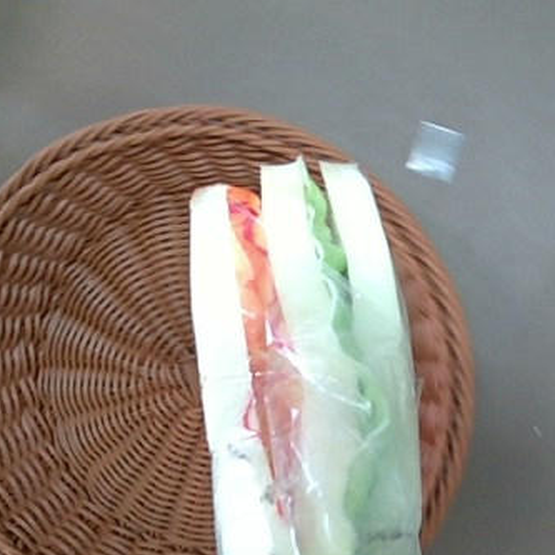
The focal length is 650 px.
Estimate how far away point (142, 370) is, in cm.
38.1
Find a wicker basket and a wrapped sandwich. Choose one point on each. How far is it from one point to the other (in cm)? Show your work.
Wicker basket: pixel (52, 394), depth: about 38.8 cm
Wrapped sandwich: pixel (307, 444), depth: about 11.0 cm
Offset across the image: about 18.5 cm
Depth offset = 38.8 - 11.0 = 27.8 cm
Straight-line distance = sqrt(offset across the image^2 + depth offset^2) = sqrt(18.5^2 + 27.8^2) = 33.4 cm
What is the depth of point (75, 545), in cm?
37.2
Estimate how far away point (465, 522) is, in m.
0.393
